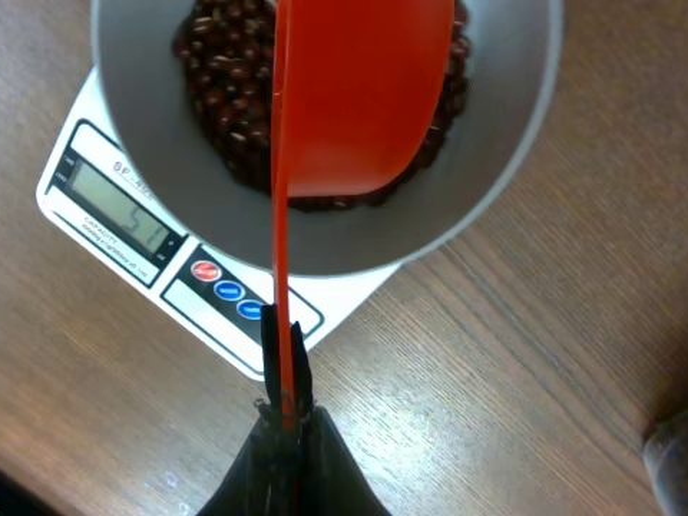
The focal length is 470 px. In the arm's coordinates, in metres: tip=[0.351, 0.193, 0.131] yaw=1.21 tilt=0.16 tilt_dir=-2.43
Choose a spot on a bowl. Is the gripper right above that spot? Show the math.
Bowl: at (344, 242)
Going straight down, the gripper lands at: (344, 231)
Error right in the image ≈ 0.004 m
Error up in the image ≈ 0.019 m, after correcting for the viewing angle (in raw pixels, the point is below the landing spot)
Image right, in the arm's axes = (cos(yaw), sin(yaw)) = (cos(1.21), sin(1.21)) = (0.353, 0.936)
Image up, in the arm's axes = (-sin(yaw), cos(yaw)) = (-0.936, 0.353)
Move = error right × image right + error up × image up = 0.004 × (0.353, 0.936) + 0.019 × (-0.936, 0.353) = (-0.016, 0.010) m
Goal = tip + move = (0.351, 0.193) + (-0.016, 0.010) = (0.335, 0.203) m
Length of the move = √((-0.016)² + 0.010²) = 0.019 m
Lined up (within 0.02 m)? 0.019 < 0.02, so yes
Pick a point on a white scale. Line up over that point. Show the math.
White scale: at (211, 291)
Going straight down, the gripper lands at: (344, 231)
Error right in the image ≈ -0.063 m
Error up in the image ≈ -0.030 m
Image right, in the arm's axes = (cos(yaw), sin(yaw)) = (cos(1.21), sin(1.21)) = (0.353, 0.936)
Image up, in the arm's axes = (-sin(yaw), cos(yaw)) = (-0.936, 0.353)
Move = error right × image right + error up × image up = -0.063 × (0.353, 0.936) + (-0.030) × (-0.936, 0.353) = (0.006, -0.070) m
Goal = tip + move = (0.351, 0.193) + (0.006, -0.070) = (0.357, 0.123) m
Length of the move = √(0.006² + (-0.070)²) = 0.070 m
Lined up already (within 0.02 m)? 0.070 ≥ 0.02, so no
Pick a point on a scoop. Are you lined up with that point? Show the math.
Scoop: at (360, 55)
Going straight down, the gripper lands at: (344, 231)
Error right in the image ≈ 0.008 m
Error up in the image ≈ 0.070 m
Image right, in the arm's axes = (cos(yaw), sin(yaw)) = (cos(1.21), sin(1.21)) = (0.353, 0.936)
Image up, in the arm's axes = (-sin(yaw), cos(yaw)) = (-0.936, 0.353)
Move = error right × image right + error up × image up = 0.008 × (0.353, 0.936) + 0.070 × (-0.936, 0.353) = (-0.063, 0.032) m
Goal = tip + move = (0.351, 0.193) + (-0.063, 0.032) = (0.288, 0.225) m
Length of the move = √((-0.063)² + 0.032²) = 0.071 m
Lined up (within 0.02 m)? 0.071 ≥ 0.02, so no
